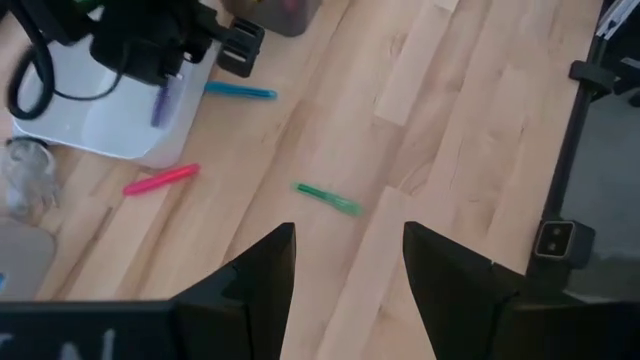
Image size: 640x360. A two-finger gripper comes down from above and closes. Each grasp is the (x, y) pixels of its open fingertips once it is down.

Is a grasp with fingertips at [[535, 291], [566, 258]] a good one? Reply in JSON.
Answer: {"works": false, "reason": "finger_hits_object"}

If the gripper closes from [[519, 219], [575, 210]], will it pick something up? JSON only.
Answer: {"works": false, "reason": "slips"}

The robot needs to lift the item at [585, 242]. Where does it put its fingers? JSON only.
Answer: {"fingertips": [[532, 221], [578, 280]]}

